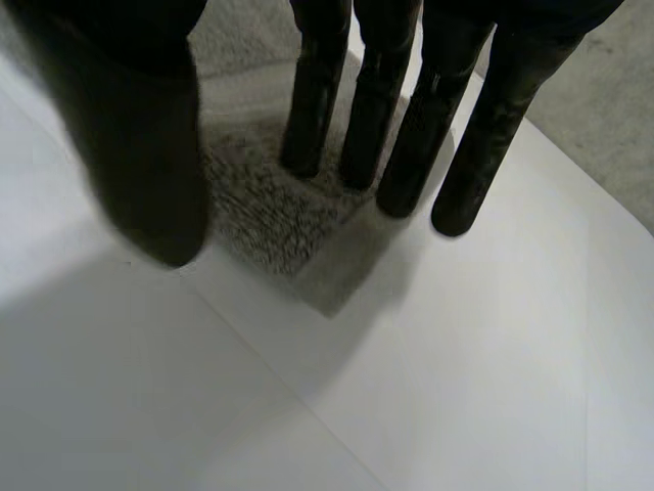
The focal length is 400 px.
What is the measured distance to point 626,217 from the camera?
1.592ft

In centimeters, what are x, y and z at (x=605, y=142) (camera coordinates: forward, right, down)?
(50.4, 35.6, -12.6)

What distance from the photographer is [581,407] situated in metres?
0.191

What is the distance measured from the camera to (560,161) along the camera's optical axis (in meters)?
0.478

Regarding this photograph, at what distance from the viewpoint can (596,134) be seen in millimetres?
505

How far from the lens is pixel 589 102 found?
1.624 feet

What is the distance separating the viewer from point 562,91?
0.504m

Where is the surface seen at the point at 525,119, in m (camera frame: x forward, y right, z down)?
(0.528, 0.267, -0.162)

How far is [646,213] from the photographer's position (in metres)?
0.513

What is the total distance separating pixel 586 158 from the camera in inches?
20.53

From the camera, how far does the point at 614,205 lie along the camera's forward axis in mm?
489
